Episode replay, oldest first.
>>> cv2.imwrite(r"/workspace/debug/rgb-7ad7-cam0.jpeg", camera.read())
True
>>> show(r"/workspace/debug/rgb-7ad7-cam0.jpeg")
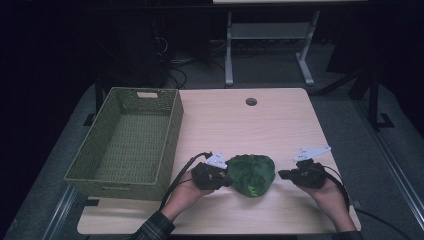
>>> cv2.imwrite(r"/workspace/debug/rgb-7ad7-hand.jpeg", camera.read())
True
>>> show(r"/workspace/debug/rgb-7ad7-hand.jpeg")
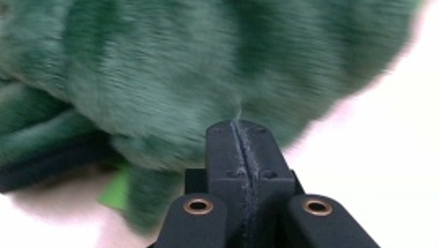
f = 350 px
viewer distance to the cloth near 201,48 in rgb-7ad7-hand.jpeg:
13 cm.
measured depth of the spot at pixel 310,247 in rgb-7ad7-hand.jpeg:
6 cm.
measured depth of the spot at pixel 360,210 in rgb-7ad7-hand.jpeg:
15 cm.
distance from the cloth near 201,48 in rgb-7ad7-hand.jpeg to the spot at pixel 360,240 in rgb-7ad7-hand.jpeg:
9 cm.
